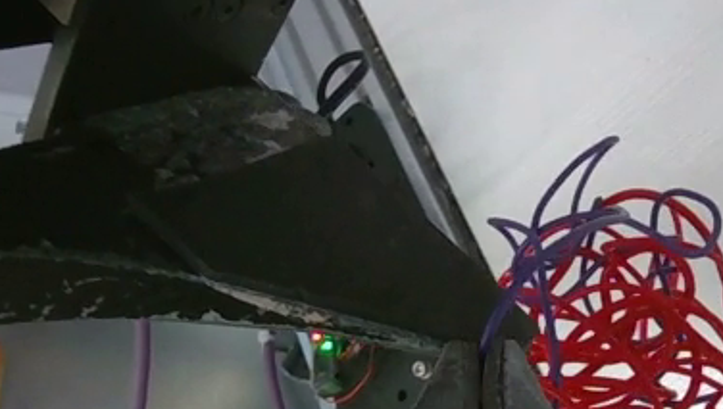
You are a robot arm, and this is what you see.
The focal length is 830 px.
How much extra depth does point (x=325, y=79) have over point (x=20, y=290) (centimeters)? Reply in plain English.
Something like 41.4 cm.
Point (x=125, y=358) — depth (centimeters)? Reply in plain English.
64.7 cm from the camera.
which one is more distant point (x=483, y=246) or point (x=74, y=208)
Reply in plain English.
Point (x=483, y=246), by depth.
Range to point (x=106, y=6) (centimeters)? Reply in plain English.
Estimated at 13.4 cm.
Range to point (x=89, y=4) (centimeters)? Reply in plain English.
Maybe 13.1 cm.
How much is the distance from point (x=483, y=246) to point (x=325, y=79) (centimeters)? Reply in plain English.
That's roughly 15.9 cm.
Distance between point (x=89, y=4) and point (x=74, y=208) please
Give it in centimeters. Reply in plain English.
approx 3.0 cm
